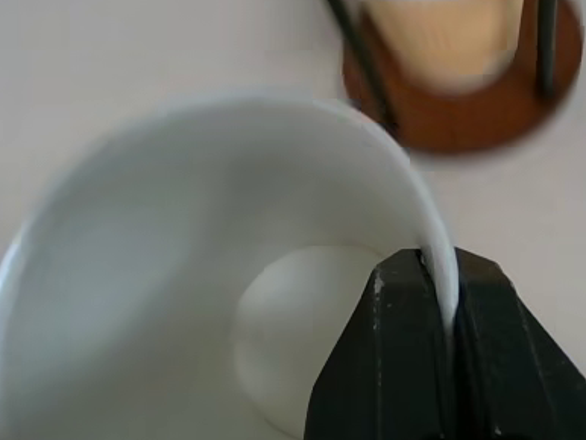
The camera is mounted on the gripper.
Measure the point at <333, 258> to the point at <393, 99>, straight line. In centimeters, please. 14.1
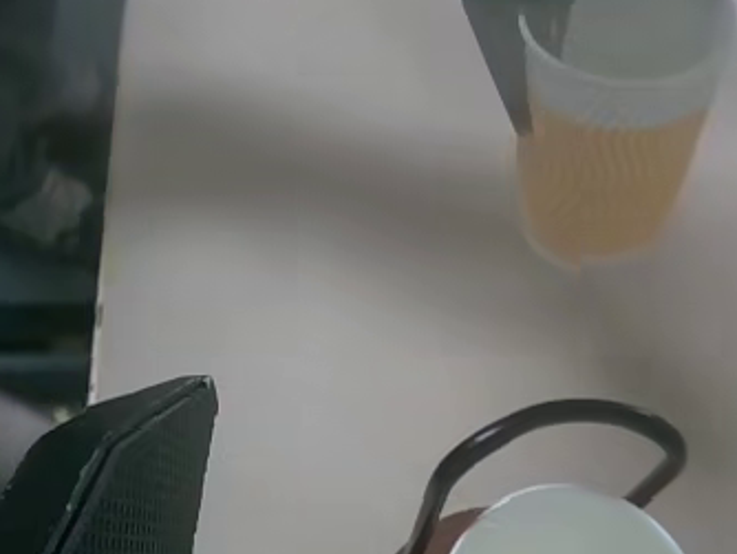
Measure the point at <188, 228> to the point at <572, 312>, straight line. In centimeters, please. 17.3
